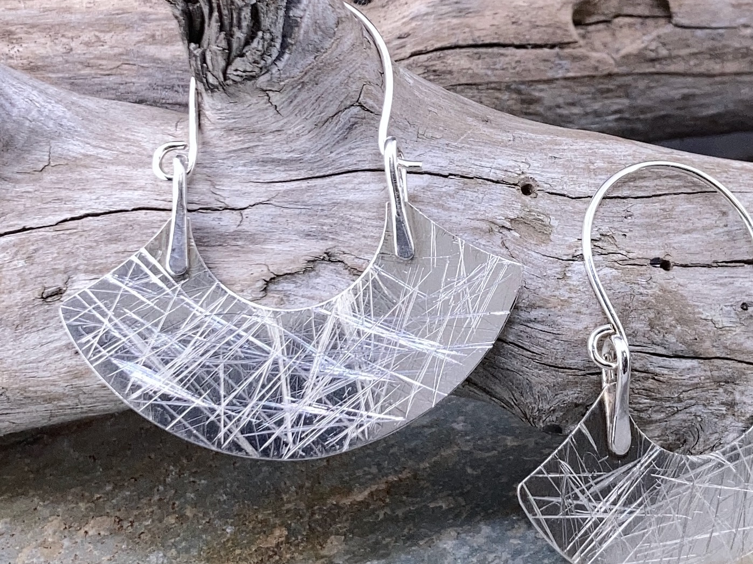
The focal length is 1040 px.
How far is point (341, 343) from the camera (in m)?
0.105
